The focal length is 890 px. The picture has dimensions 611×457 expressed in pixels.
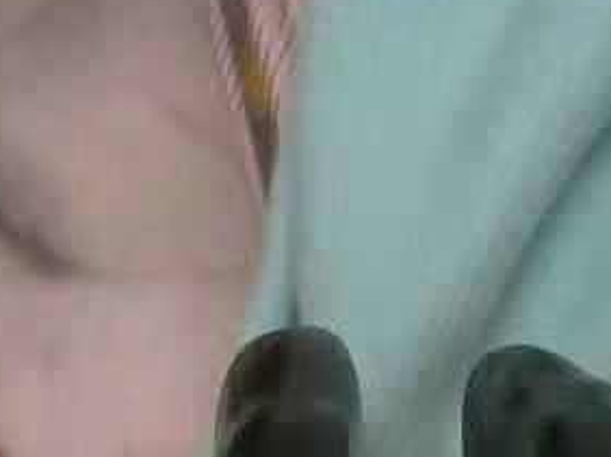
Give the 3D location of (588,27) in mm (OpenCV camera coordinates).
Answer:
(37, -26, 115)

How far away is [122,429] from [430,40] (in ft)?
1.858

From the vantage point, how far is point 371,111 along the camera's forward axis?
124 millimetres

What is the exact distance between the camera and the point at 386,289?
11.4cm

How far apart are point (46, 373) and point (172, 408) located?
0.349 feet

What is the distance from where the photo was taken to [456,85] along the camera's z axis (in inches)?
4.75

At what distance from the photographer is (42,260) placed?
717 mm

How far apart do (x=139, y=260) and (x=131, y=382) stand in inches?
3.87

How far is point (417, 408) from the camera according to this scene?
0.362 ft

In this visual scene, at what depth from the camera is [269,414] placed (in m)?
0.080

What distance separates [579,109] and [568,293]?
24 millimetres

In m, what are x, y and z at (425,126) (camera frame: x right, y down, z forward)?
(0.016, -0.014, 0.120)

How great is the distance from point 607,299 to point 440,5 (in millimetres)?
48

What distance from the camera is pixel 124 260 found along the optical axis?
0.699 metres

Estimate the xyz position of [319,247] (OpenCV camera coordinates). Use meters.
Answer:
(0.002, 0.003, 0.119)

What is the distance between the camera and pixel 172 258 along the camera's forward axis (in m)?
0.692

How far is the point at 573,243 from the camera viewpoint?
4.53 inches
